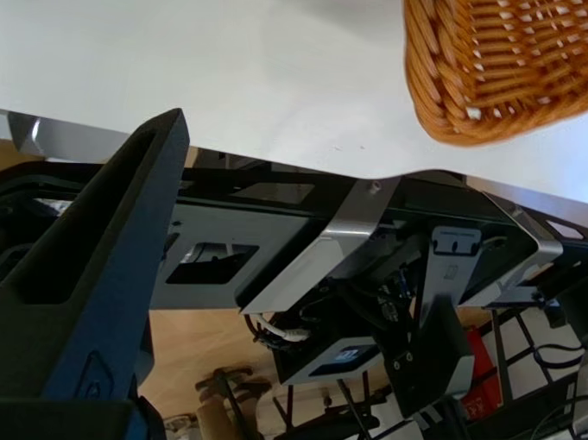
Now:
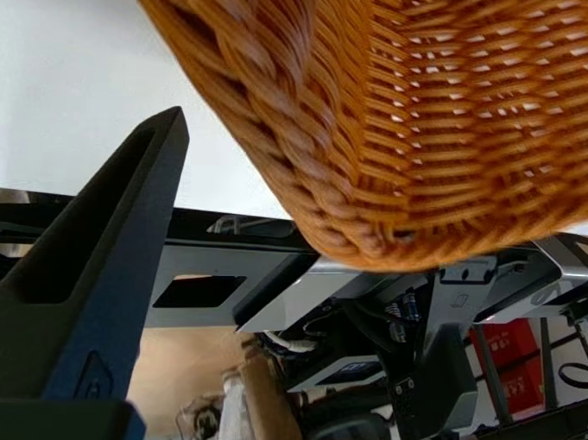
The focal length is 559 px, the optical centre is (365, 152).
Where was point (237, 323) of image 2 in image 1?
[239, 305]
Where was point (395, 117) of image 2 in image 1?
[457, 16]
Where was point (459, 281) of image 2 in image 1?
[450, 253]
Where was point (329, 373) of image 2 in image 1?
[323, 361]
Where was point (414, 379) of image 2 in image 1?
[412, 351]
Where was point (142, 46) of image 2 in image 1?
out of view
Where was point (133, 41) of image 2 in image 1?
out of view
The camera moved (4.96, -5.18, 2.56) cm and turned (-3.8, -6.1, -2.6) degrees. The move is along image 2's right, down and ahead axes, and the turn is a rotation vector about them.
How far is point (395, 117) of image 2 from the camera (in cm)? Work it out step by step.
Same point in image 1: (457, 16)
Lens distortion: small
Without the rotation = (457, 16) rotated by (3.8, 6.1, 2.6) degrees = (529, -22)
Parallax in y = -22 - 117 = -139 px
Pixels from centre = -22 - 152 = -174 px
Depth = (focal length · move down - pixels from centre · move ahead) / parallax = (559 · (-5.18) - (-174) · 2.56) / (-139) = (-2895.62 - (-445.44)) / (-139) = -2450.18 / (-139) = 17.6 cm
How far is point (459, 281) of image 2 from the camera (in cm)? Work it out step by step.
Same point in image 1: (450, 253)
Lens distortion: small
Without the rotation = (450, 253) rotated by (3.8, 6.1, 2.6) degrees = (507, 222)
Parallax in y = 222 - 281 = -59 px
Pixels from centre = 222 - 152 = 70 px
Depth = (focal length · move down - pixels from centre · move ahead) / parallax = (559 · (-5.18) - 70 · 2.56) / (-59) = (-2895.62 - 179.2) / (-59) = -3074.82 / (-59) = 52.1 cm
